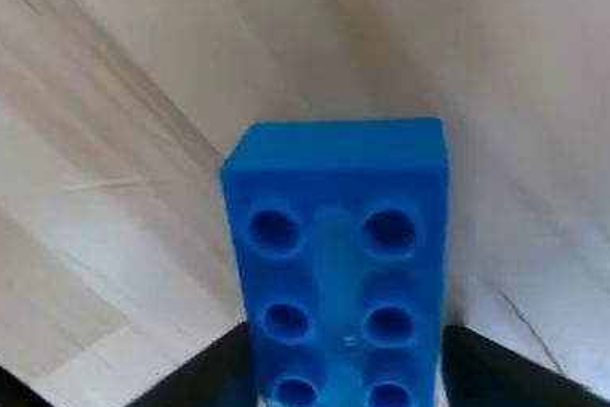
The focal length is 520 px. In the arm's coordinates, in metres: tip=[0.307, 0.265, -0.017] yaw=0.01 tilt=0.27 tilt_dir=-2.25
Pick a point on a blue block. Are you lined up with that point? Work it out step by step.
Blue block: at (335, 183)
Where the gripper would land: (360, 339)
Gap right in the image ≈ -0.004 m
Gap up in the image ≈ 0.045 m
Image right, in the arm's axes = (cos(yaw), sin(yaw)) = (cos(0.01), sin(0.01)) = (1.000, 0.010)
Image up, in the arm's axes = (-sin(yaw), cos(yaw)) = (-0.010, 1.000)
Move = gap right × image right + gap up × image up = -0.004 × (1.000, 0.010) + 0.045 × (-0.010, 1.000) = (-0.004, 0.045) m
Target = tip + move = (0.307, 0.265) + (-0.004, 0.045) = (0.303, 0.310) m
Length of the move = √((-0.004)² + 0.045²) = 0.045 m
Lined up (within 0.02 m)? 0.045 ≥ 0.02, so no
